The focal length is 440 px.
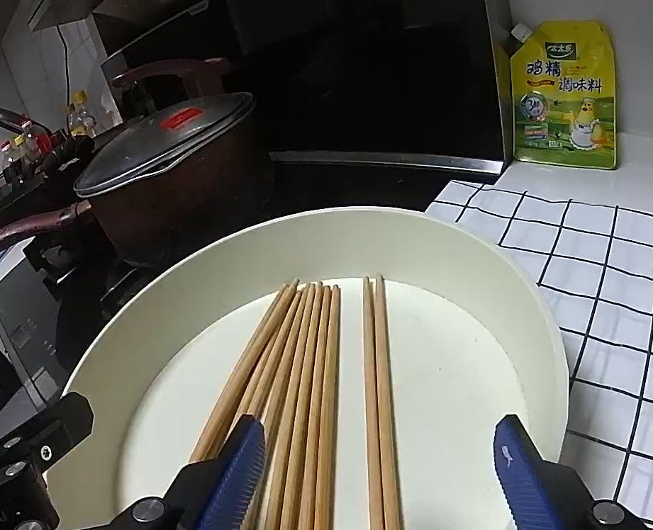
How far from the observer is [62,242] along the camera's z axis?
0.701 metres

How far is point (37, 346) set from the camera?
0.477 meters

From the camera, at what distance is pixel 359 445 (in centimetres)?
21.8

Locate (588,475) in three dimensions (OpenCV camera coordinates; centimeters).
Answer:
(13.7, 10.9, 18.0)

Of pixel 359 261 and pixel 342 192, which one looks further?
pixel 342 192

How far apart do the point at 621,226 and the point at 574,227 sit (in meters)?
0.044

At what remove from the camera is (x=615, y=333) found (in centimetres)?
24.6

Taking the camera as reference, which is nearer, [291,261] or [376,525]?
[376,525]

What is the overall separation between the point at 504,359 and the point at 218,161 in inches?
10.39

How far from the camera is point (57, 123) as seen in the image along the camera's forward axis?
4.020 feet

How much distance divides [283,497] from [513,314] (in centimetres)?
15.7

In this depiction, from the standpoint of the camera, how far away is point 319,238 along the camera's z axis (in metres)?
0.323

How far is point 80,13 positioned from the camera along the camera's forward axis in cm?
74.8

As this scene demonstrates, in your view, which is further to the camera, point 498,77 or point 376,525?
point 498,77

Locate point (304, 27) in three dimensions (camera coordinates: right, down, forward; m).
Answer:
(-0.037, -0.316, 0.517)

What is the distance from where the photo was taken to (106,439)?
25.2 cm

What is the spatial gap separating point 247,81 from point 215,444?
22.19 inches

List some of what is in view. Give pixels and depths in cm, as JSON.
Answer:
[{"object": "round cream tray", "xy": [547, 351], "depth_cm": 17.2}]
